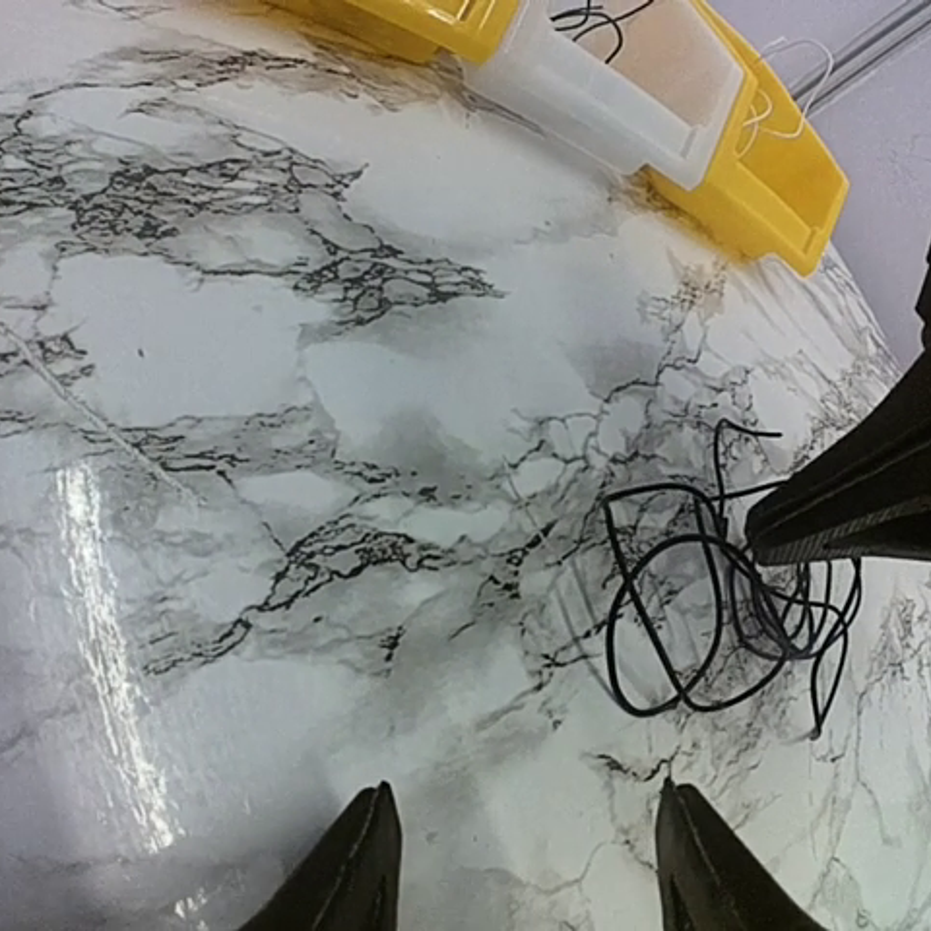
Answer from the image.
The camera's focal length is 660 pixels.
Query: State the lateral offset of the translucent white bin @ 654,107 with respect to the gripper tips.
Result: right: 2.2 inches
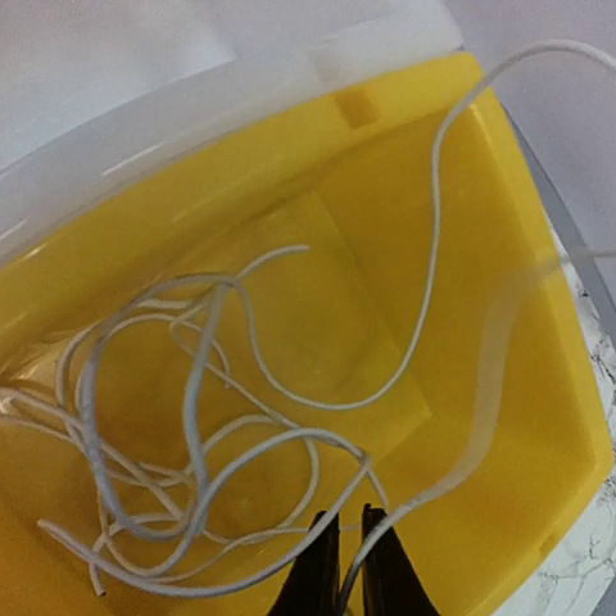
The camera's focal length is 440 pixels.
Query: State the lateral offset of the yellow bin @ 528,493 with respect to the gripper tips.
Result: right: 1.9 inches
